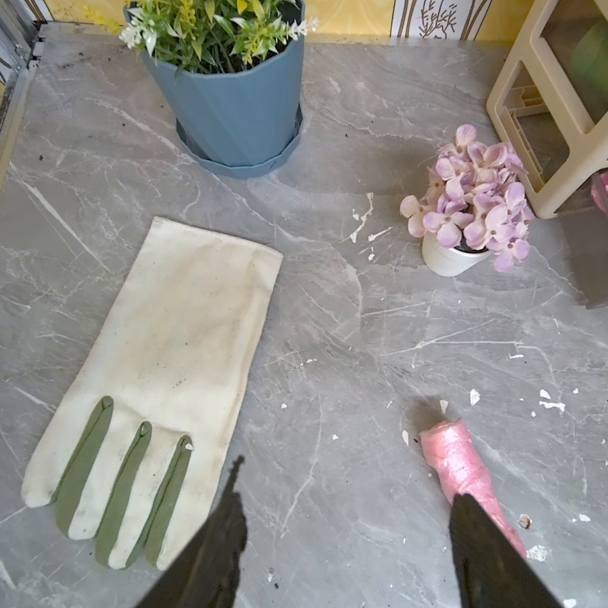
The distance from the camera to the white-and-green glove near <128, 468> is 10.7 in.
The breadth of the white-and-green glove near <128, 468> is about 5.3 in.
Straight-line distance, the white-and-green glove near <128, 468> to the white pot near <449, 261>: 12.0 in.
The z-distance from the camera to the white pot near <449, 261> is 12.8 in.
